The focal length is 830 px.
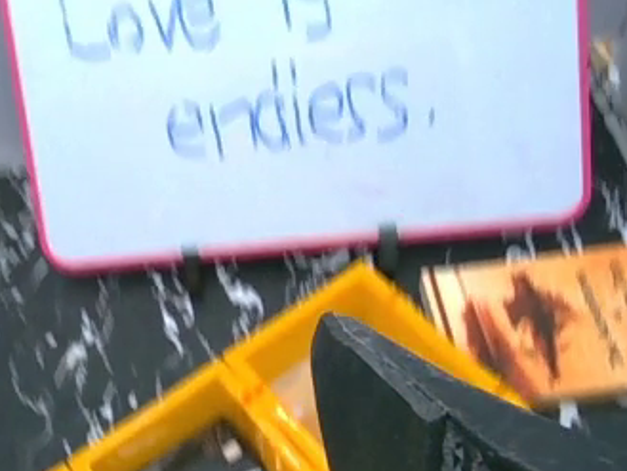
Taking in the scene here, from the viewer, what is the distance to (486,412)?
0.102 metres

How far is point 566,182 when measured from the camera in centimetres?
65.9

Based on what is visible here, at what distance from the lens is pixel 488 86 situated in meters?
0.639

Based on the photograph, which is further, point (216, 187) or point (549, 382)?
point (216, 187)

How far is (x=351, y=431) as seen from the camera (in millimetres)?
131

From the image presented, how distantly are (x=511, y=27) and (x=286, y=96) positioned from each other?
162 millimetres

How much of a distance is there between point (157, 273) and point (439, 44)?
0.913 feet

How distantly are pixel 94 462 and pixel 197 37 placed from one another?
1.043 ft

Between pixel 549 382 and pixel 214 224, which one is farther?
pixel 214 224

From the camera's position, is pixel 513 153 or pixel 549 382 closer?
pixel 549 382

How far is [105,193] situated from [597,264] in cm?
36.6

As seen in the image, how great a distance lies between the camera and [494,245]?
0.686 m

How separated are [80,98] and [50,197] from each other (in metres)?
0.084

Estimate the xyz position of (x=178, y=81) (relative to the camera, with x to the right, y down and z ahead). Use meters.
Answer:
(-0.104, -0.118, 0.625)

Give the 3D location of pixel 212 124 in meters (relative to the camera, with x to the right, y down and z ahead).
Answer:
(-0.079, -0.085, 0.635)

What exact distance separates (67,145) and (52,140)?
13 millimetres

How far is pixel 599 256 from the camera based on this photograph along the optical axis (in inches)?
25.84

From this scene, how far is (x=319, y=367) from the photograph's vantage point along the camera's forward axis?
149mm

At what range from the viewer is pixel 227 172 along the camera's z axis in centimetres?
64.5

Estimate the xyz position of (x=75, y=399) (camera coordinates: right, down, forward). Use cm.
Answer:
(-18.1, 12.6, 61.0)

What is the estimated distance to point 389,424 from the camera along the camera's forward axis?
11.4 cm
